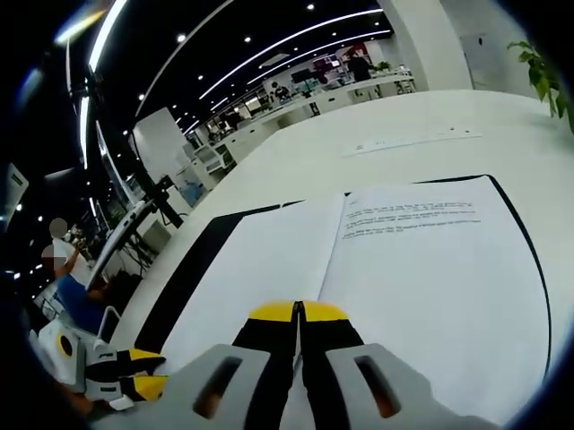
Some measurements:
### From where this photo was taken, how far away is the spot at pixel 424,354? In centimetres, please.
6.6

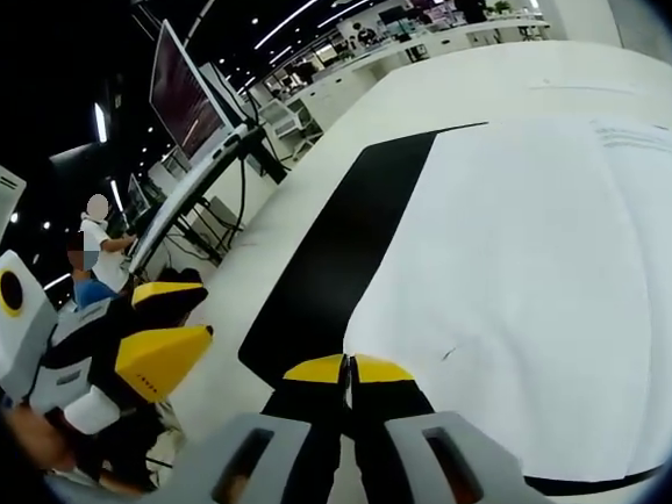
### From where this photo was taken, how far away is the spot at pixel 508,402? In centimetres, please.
7.2

